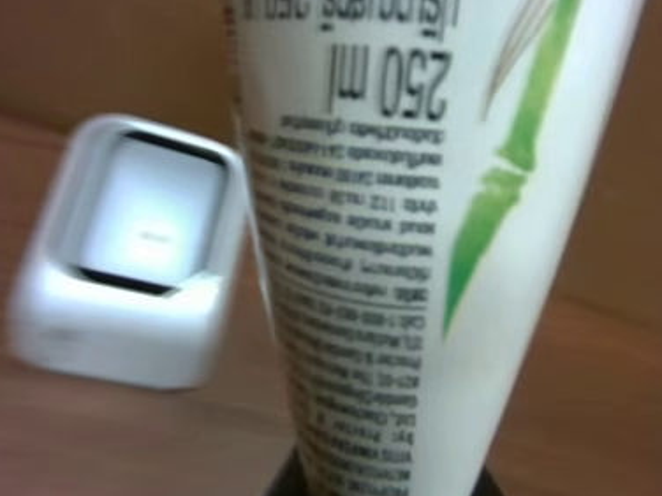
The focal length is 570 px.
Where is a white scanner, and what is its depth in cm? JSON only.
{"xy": [118, 308], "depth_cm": 27.9}
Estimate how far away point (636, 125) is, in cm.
36.3
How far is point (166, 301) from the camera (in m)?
0.28
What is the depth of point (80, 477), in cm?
27.7
